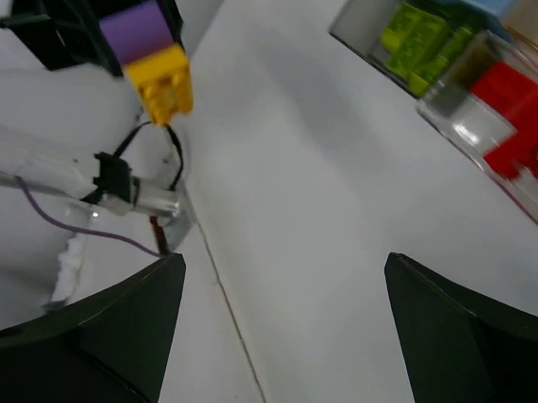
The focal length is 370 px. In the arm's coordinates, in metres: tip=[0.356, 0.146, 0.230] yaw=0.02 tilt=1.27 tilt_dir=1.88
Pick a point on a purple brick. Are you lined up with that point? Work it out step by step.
Purple brick: at (136, 31)
Spot straight below the gripper: (479, 293)
Offset right in the image ≈ -0.064 m
Offset up in the image ≈ 0.124 m
Image right, in the arm's axes = (cos(yaw), sin(yaw)) = (cos(0.02), sin(0.02)) = (1.000, 0.020)
Image up, in the arm's axes = (-sin(yaw), cos(yaw)) = (-0.020, 1.000)
Move = offset right × image right + offset up × image up = -0.064 × (1.000, 0.020) + 0.124 × (-0.020, 1.000) = (-0.066, 0.123) m
Target = tip + move = (0.356, 0.146) + (-0.066, 0.123) = (0.290, 0.269) m
Distance to move = √((-0.066)² + 0.123²) = 0.140 m
Lined up (within 0.02 m)? 0.140 ≥ 0.02, so no
